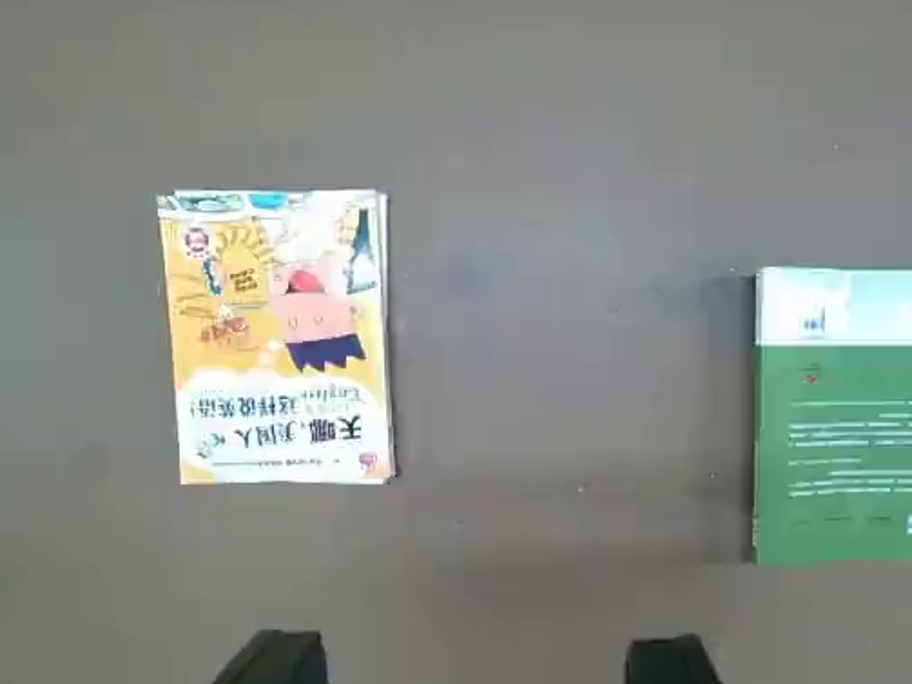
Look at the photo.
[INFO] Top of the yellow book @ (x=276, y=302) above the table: 3 centimeters
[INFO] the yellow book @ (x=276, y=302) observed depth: 56 centimeters
